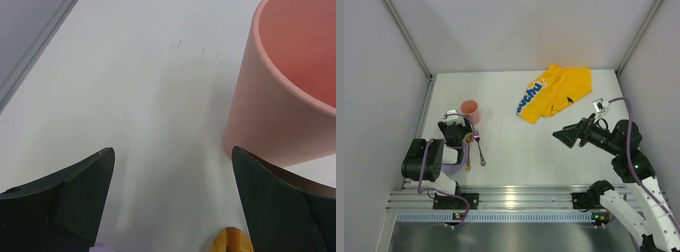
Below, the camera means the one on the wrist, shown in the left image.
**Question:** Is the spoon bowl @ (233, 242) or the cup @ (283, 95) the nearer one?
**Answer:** The cup

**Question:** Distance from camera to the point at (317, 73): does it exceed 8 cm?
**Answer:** Yes

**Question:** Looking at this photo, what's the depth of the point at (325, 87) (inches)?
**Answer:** About 5.7 in

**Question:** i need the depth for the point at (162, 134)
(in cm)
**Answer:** About 21.0 cm

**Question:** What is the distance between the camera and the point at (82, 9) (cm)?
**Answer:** About 30.6 cm

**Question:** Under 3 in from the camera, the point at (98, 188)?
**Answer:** No

